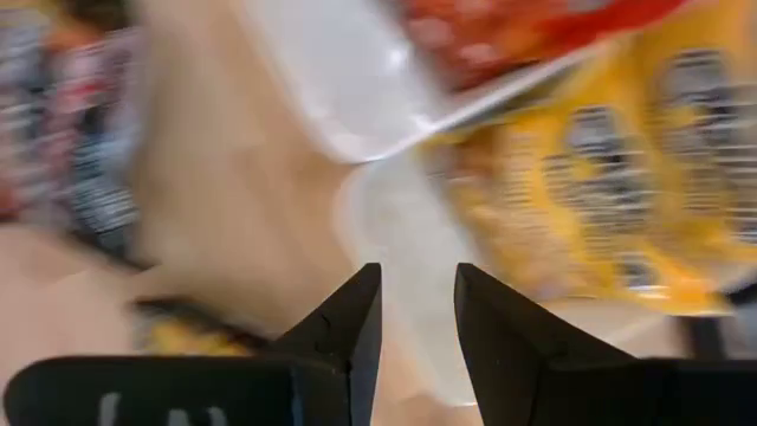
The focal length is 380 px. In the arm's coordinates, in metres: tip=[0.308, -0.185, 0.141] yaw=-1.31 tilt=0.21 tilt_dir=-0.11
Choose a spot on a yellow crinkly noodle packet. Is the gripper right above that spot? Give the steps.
Yellow crinkly noodle packet: at (692, 53)
Spot straight below the gripper: (381, 206)
Offset right in the picture ≈ 0.116 m
Offset up in the picture ≈ 0.076 m
Picture right, in the arm's axes = (cos(yaw), sin(yaw)) = (cos(-1.31), sin(-1.31)) = (0.258, -0.966)
Picture up, in the arm's axes = (-sin(yaw), cos(yaw)) = (0.966, 0.258)
Move = offset right * picture right + offset up * picture up = 0.116 * (0.258, -0.966) + 0.076 * (0.966, 0.258) = (0.103, -0.092) m
Target = tip + move = (0.308, -0.185) + (0.103, -0.092) = (0.411, -0.277) m
Distance to move = sqrt(0.103^2 + (-0.092)^2) = 0.138 m
Lined up (within 0.02 m)? 0.138 >= 0.02, so no
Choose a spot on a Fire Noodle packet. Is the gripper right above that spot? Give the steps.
Fire Noodle packet: at (72, 49)
Spot straight below the gripper: (381, 206)
Offset right in the picture ≈ -0.149 m
Offset up in the picture ≈ 0.084 m
Picture right, in the arm's axes = (cos(yaw), sin(yaw)) = (cos(-1.31), sin(-1.31)) = (0.258, -0.966)
Picture up, in the arm's axes = (-sin(yaw), cos(yaw)) = (0.966, 0.258)
Move = offset right * picture right + offset up * picture up = -0.149 * (0.258, -0.966) + 0.084 * (0.966, 0.258) = (0.043, 0.166) m
Target = tip + move = (0.308, -0.185) + (0.043, 0.166) = (0.351, -0.019) m
Distance to move = sqrt(0.043^2 + 0.166^2) = 0.171 m
Lined up (within 0.02 m)? 0.171 >= 0.02, so no
